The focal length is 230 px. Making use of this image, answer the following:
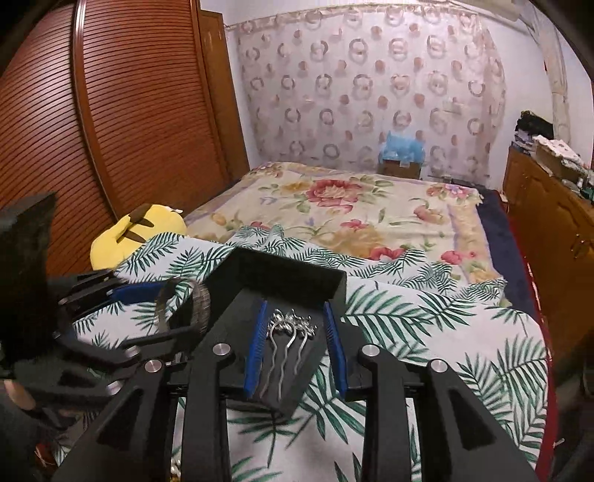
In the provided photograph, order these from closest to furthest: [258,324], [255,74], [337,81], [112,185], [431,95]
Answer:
[258,324], [112,185], [431,95], [337,81], [255,74]

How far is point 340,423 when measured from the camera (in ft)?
0.47

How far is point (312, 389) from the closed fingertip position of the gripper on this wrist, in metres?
0.10

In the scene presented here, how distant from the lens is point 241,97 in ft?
5.98

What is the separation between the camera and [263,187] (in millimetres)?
1166

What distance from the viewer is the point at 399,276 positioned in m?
0.55

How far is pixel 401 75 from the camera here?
4.073 ft

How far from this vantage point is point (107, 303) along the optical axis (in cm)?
13.9

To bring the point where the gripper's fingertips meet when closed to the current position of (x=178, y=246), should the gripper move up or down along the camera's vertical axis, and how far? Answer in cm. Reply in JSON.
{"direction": "up", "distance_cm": 4.4}

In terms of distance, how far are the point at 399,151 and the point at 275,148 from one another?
3.859 feet

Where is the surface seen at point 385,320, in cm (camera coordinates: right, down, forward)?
(9.2, 7.1, 21.3)

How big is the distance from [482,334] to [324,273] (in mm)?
187

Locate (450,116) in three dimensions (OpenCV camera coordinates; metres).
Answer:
(1.214, -1.046, 1.254)

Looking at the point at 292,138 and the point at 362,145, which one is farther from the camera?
the point at 292,138

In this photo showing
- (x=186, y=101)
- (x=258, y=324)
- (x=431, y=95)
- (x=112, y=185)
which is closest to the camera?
(x=258, y=324)

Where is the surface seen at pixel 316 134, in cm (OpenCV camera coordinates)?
(18.7, -103.5, 185.9)

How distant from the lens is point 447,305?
20.5cm

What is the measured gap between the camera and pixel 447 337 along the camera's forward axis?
7.07 inches

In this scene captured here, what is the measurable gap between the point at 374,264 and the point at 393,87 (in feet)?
5.21

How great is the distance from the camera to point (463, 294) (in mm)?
494

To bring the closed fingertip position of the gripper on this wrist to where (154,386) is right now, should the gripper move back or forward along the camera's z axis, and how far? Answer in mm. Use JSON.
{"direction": "back", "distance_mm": 75}

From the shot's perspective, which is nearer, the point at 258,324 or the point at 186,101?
the point at 258,324

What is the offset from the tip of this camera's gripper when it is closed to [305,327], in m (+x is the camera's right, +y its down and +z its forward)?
(0.008, 0.039, 0.086)

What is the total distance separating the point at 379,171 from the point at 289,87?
108.4 cm

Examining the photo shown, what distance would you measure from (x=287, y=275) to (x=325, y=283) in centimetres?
4.1

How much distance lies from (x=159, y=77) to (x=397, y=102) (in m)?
1.66

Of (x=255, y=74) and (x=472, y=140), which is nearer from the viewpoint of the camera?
(x=472, y=140)
